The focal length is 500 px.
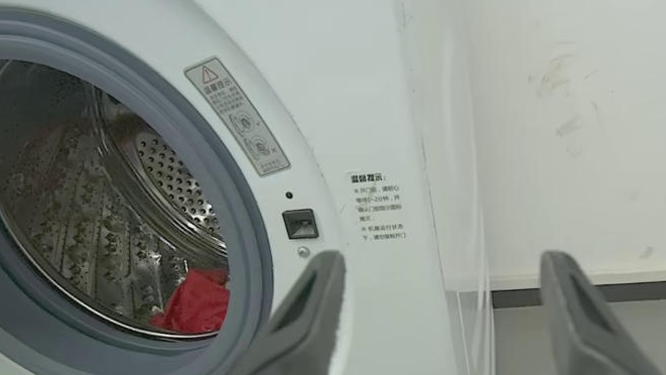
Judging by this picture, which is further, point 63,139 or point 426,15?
point 63,139

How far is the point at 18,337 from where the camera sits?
1.690 feet

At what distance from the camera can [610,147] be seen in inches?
32.05

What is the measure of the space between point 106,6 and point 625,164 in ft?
2.627

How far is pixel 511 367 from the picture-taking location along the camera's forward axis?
82.3cm

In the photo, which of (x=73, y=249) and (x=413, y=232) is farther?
(x=73, y=249)

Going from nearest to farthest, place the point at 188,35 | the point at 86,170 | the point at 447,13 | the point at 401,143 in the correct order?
the point at 401,143 → the point at 188,35 → the point at 447,13 → the point at 86,170

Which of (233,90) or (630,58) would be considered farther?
(630,58)

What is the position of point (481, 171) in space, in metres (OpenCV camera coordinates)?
(0.272, -0.032, 0.903)

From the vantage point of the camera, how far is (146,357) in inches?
21.02

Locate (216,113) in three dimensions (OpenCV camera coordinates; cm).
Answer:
(-7.5, -4.8, 35.7)

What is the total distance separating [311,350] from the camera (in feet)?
0.290

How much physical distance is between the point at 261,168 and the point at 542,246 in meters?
0.727

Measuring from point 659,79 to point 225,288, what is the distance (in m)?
0.750

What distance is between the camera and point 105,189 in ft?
2.676

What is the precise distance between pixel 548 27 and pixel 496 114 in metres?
0.163

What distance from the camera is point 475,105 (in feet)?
2.837

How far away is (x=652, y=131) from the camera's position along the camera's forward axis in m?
0.782

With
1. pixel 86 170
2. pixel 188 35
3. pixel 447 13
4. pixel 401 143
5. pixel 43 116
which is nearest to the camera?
pixel 401 143

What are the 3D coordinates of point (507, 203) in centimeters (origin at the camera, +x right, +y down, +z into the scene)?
(32.8, 2.6, 91.3)

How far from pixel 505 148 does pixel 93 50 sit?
692mm

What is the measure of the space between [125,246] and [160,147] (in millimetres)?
162

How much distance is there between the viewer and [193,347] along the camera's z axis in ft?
1.765
